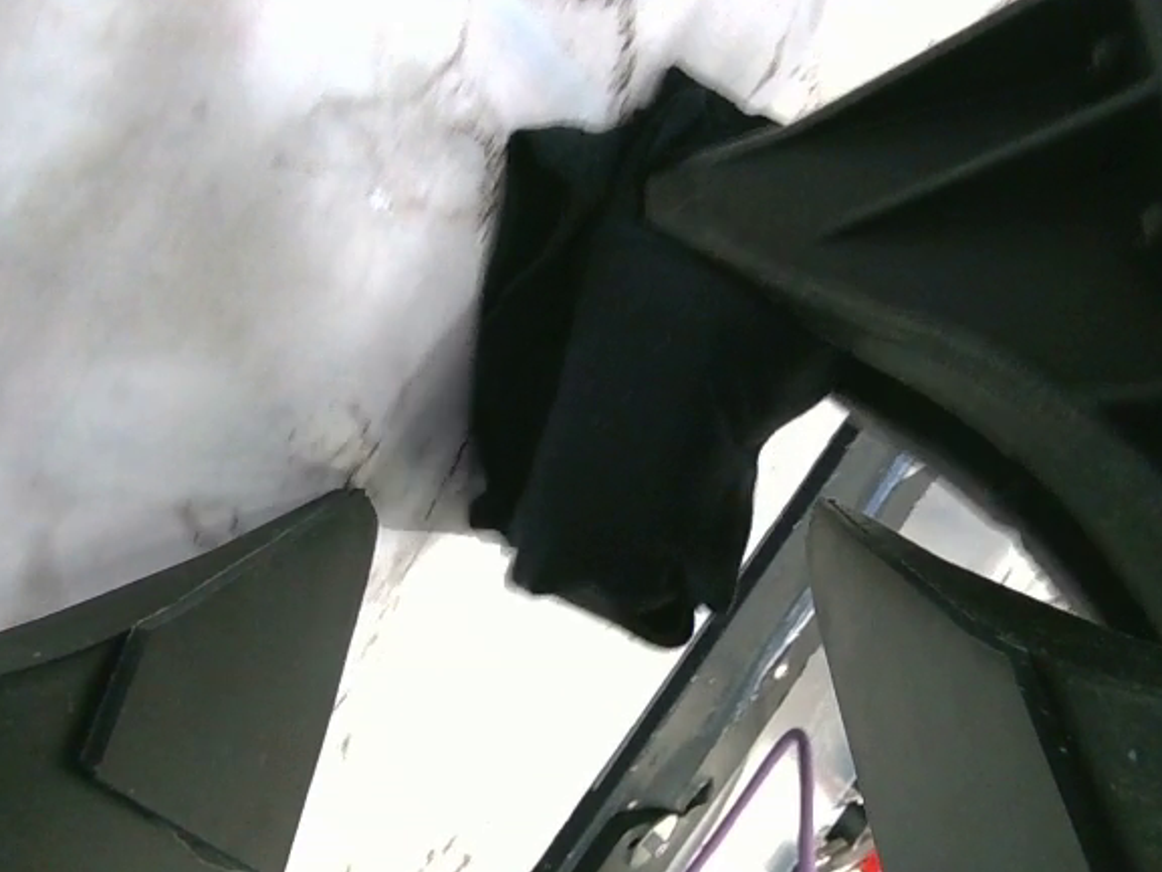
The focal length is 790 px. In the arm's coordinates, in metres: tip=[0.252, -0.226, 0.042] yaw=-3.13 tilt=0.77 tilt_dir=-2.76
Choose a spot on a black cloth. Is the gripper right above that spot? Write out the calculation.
Black cloth: pixel (634, 378)
Spot straight below the gripper: (568, 518)
Offset right in the picture ≈ 0.004 m
Offset up in the picture ≈ 0.035 m
Picture right, in the arm's axes = (cos(yaw), sin(yaw)) = (cos(-3.13), sin(-3.13)) = (-1.000, -0.012)
Picture up, in the arm's axes = (-sin(yaw), cos(yaw)) = (0.012, -1.000)
Move = offset right × picture right + offset up × picture up = 0.004 × (-1.000, -0.012) + 0.035 × (0.012, -1.000) = (-0.004, -0.035) m
Target = tip + move = (0.252, -0.226) + (-0.004, -0.035) = (0.248, -0.261) m
Distance to move = √((-0.004)² + (-0.035)²) = 0.035 m
Lined up (within 0.02 m)? 0.035 ≥ 0.02, so no
